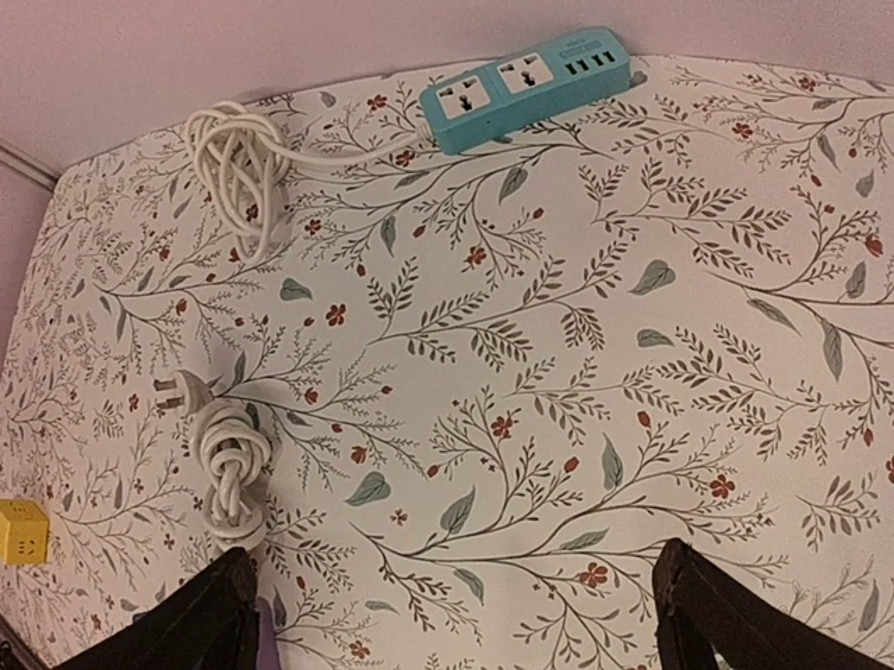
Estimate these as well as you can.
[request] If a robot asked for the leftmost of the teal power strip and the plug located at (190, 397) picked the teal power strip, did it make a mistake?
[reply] yes
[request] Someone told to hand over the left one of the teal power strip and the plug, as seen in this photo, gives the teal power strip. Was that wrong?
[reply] yes
